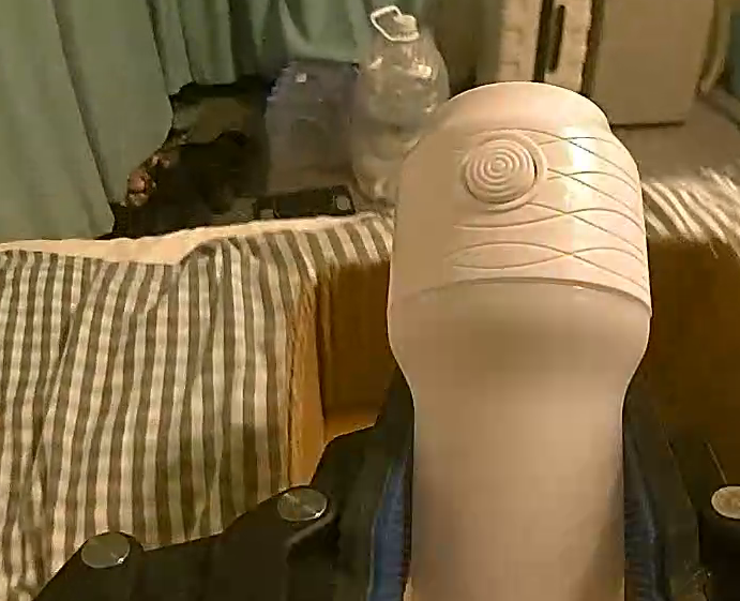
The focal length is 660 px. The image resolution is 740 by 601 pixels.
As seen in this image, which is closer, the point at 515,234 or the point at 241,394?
the point at 515,234

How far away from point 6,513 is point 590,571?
48.0cm

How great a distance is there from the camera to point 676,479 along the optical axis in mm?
83

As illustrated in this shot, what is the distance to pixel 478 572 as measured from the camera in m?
0.09

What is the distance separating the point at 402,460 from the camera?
0.10 m

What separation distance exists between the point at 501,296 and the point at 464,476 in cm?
2.7

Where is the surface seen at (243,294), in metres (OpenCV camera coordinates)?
(-0.115, -0.004, 0.594)

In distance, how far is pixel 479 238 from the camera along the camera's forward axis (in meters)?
0.09

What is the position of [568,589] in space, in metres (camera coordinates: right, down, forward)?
(0.026, 0.043, 0.087)

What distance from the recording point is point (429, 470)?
97 mm

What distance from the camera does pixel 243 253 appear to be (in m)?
0.63

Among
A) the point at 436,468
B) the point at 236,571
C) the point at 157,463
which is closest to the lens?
the point at 236,571

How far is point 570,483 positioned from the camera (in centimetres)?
8.9

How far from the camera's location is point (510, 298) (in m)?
0.09

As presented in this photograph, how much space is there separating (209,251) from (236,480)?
0.26m

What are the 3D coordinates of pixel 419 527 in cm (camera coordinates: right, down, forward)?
(0.6, 3.5, 9.8)

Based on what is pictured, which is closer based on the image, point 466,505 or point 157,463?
point 466,505

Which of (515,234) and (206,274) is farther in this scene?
(206,274)

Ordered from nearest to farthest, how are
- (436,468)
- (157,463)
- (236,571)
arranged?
1. (236,571)
2. (436,468)
3. (157,463)

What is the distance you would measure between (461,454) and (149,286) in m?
0.56

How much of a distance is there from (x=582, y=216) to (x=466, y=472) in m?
0.04

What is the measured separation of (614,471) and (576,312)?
2.6 centimetres

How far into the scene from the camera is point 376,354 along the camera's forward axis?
17.64 inches
